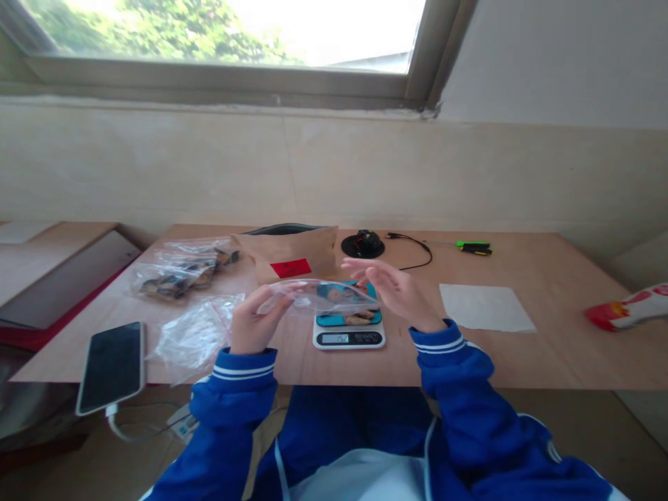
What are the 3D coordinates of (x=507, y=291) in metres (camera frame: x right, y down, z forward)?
(0.410, 0.130, 0.506)

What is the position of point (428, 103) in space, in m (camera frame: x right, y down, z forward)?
(0.182, -0.376, 0.422)

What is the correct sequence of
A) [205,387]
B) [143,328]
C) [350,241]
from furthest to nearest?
[350,241] → [143,328] → [205,387]

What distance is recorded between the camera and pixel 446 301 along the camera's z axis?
0.488m

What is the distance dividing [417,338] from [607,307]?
0.459m

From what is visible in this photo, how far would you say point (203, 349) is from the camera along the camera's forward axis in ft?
1.296

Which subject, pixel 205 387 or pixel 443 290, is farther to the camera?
pixel 443 290

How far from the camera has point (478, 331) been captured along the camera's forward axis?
43.3 centimetres

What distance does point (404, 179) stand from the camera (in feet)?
1.791

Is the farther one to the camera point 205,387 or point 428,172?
point 428,172

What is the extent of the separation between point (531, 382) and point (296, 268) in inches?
18.85

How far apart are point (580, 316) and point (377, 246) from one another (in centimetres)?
48.6

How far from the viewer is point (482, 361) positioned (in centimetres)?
25.1

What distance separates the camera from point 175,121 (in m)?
0.477

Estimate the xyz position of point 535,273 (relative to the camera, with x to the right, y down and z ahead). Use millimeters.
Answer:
(516, 79, 545)

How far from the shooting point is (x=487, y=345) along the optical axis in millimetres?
409

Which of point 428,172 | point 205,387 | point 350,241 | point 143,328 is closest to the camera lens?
point 205,387

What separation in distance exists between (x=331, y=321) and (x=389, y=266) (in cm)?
21.6

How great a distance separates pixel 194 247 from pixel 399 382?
0.574 meters

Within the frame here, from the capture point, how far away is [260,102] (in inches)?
17.13

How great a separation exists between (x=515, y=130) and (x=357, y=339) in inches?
26.09

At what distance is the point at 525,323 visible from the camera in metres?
0.444

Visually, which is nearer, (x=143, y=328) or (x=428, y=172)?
(x=143, y=328)
